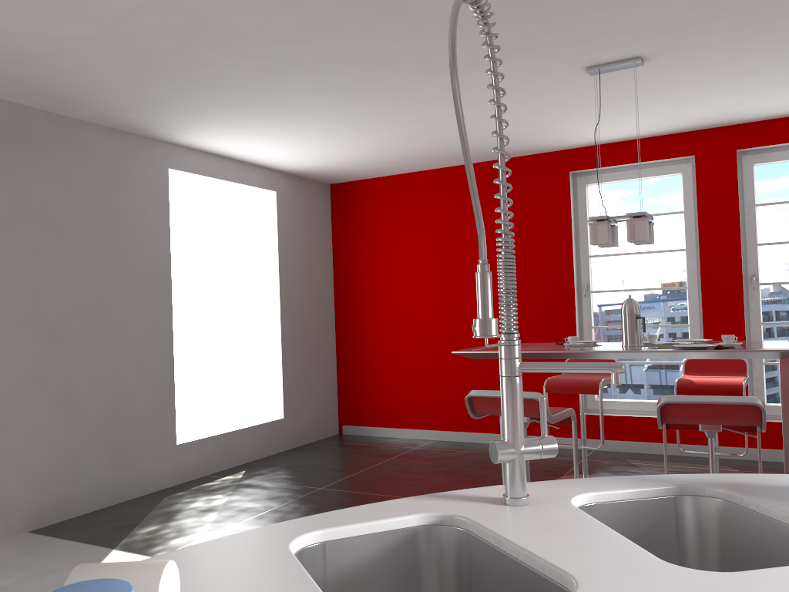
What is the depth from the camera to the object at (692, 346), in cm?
344.7
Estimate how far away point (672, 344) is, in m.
3.703
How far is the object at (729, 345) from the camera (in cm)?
354.3
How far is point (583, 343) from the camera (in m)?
4.213
